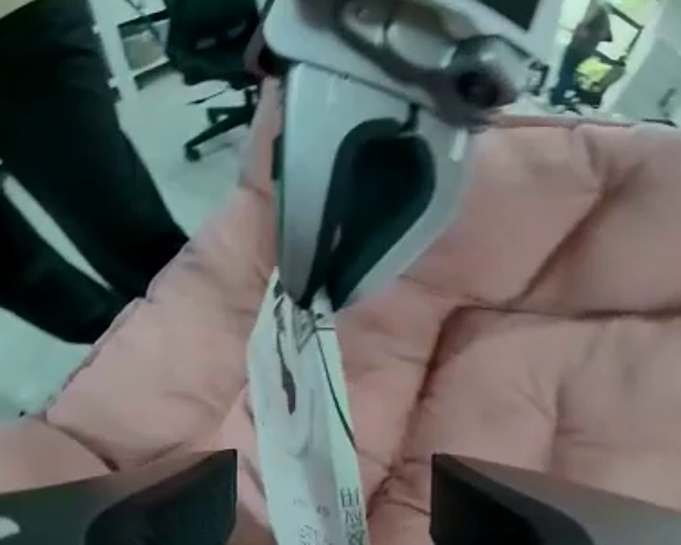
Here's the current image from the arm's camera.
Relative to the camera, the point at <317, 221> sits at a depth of 13 centimeters.
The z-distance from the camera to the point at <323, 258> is 13 centimeters.
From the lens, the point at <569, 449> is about 16 centimeters away.
